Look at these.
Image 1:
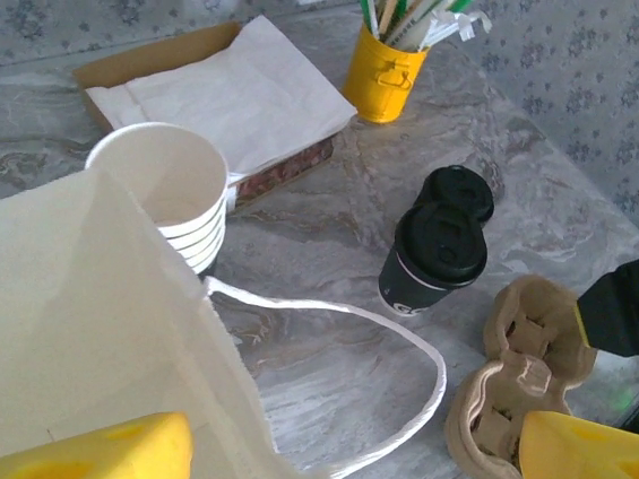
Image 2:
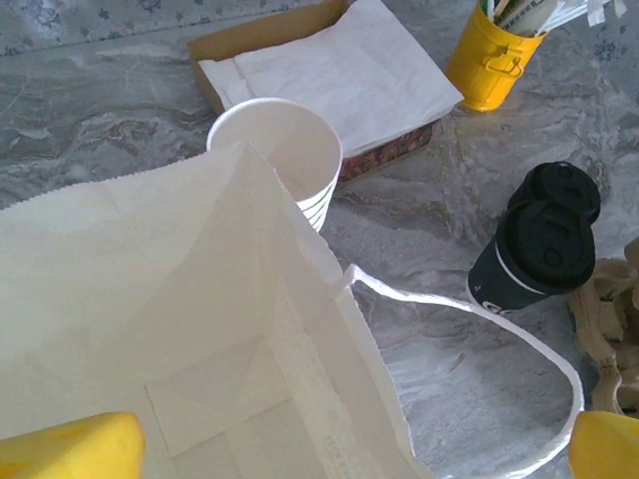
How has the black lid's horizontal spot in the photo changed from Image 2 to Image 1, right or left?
left
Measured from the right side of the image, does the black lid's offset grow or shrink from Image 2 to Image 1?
grow
